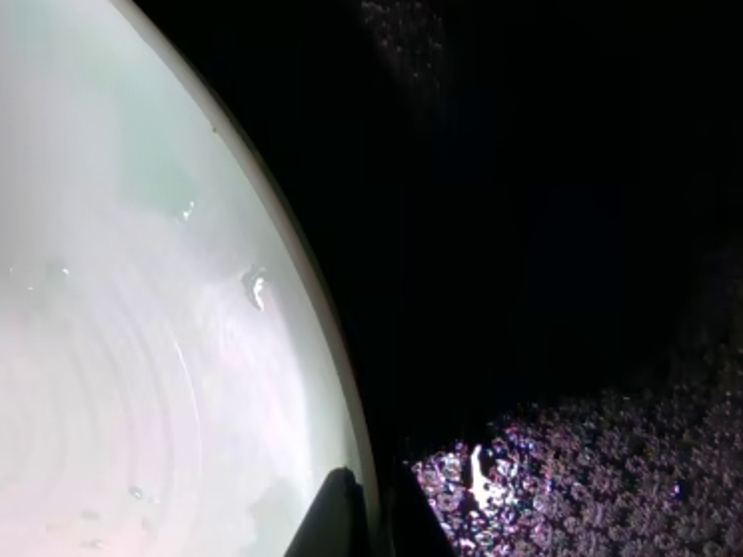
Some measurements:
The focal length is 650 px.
If you ran np.flipud on the photo, which side would the wet tray at (686, 330) appear on, left or right?
right

Say someone nudges the wet tray at (686, 330) straight away from the middle of the picture. Would it slide right or left?
right

For someone being photographed and looking back at this camera, is the plate at (28, 330) on their left or right?
right

